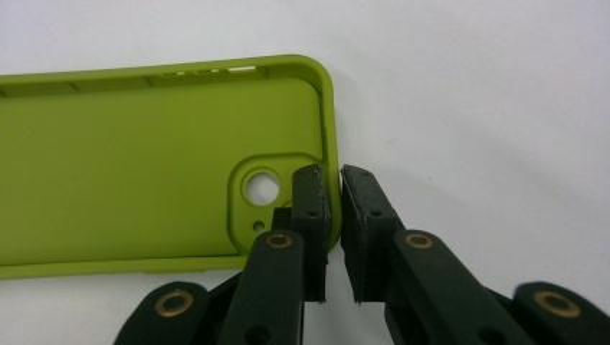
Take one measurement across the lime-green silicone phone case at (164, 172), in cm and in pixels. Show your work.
Actual size ≈ 6.9 cm
Opposite edges: (157, 66), (172, 271)
Apparent size = √((172 - 157)² + (271 - 66)²) = 206 px
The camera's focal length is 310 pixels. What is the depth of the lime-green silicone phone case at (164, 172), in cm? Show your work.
Depth = focal length · actual size / apparent size = 310 · 6.9 / 206 = 10.4 cm
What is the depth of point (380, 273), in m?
0.08
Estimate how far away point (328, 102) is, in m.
0.10
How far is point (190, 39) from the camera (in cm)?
13.8
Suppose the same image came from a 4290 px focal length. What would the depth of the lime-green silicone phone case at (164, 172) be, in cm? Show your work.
Depth = focal length · actual size / apparent size = 4290 · 6.9 / 206 = 143.7 cm
